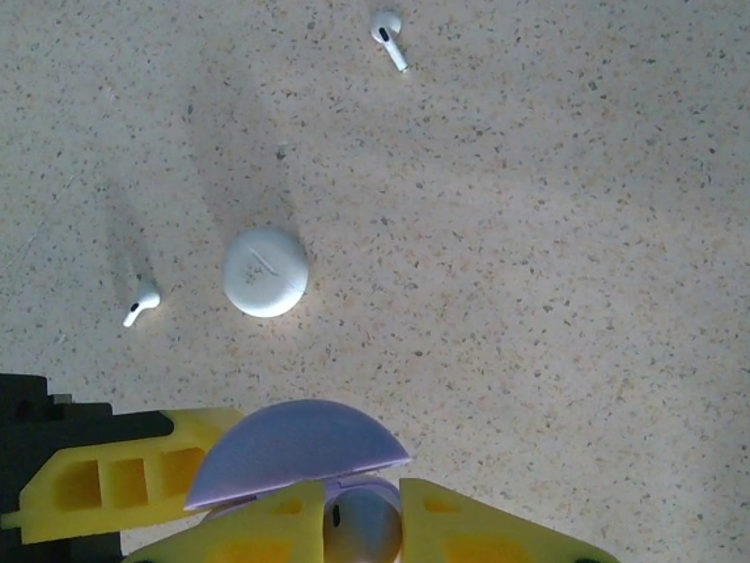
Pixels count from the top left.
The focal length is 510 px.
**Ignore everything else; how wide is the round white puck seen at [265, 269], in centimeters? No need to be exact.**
5 cm

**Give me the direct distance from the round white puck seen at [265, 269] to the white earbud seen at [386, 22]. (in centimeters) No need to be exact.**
14 cm

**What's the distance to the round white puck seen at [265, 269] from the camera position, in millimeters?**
275 mm

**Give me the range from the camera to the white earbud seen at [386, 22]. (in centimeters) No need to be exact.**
27 cm

